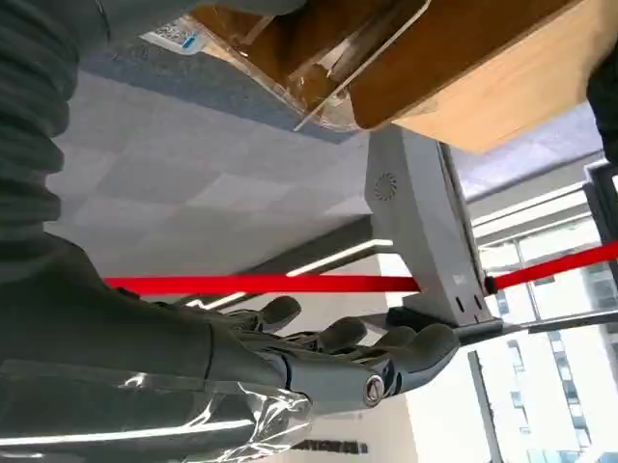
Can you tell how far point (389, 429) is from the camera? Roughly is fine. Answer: From the lens, point (389, 429) is about 2.9 metres away.
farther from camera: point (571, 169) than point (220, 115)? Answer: yes
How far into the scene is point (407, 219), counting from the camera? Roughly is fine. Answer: Point (407, 219) lies at roughly 1.3 metres from the camera.
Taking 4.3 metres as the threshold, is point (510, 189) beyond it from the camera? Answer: no
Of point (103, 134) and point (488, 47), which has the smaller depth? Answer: Looking at point (103, 134) and point (488, 47), the camera sits closer to point (488, 47).
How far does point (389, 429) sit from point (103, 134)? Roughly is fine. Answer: As the crow flies, point (103, 134) to point (389, 429) is 2.5 metres.
